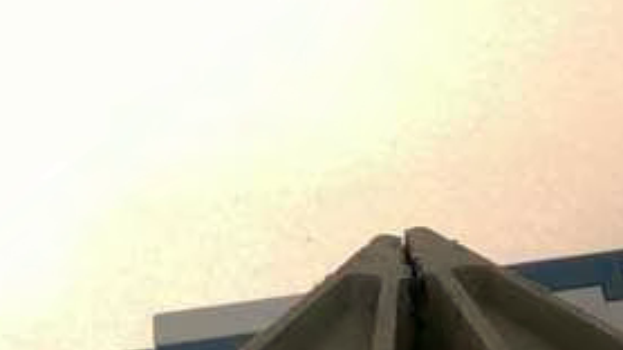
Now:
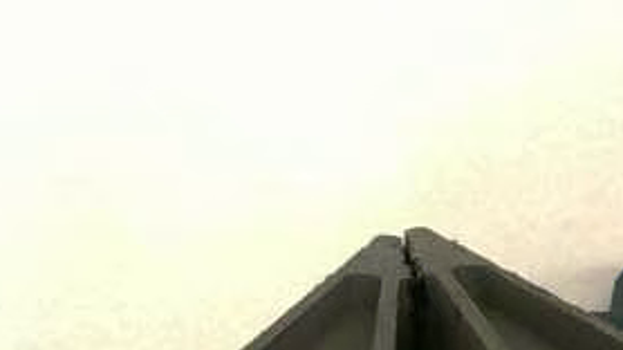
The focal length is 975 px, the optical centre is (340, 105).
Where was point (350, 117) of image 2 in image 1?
out of view
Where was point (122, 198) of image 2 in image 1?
out of view
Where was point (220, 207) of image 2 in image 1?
out of view
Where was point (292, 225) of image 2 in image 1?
out of view
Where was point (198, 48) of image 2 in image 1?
out of view
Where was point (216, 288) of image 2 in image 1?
out of view
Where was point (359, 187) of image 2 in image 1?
out of view
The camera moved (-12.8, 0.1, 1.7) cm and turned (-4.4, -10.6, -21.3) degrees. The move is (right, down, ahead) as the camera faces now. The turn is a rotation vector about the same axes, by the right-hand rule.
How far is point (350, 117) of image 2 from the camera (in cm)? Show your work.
In image 1: out of view, so can't triangulate
Depth by eye ≈ 40.7 cm
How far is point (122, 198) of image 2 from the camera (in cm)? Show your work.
In image 1: out of view, so can't triangulate
Depth by eye ≈ 39.6 cm
